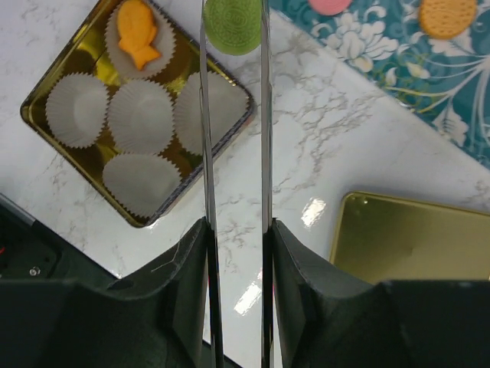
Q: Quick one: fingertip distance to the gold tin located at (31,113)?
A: Around 27.2 cm.
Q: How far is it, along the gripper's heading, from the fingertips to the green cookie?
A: Around 12.6 cm.
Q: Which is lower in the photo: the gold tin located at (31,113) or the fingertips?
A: The fingertips.
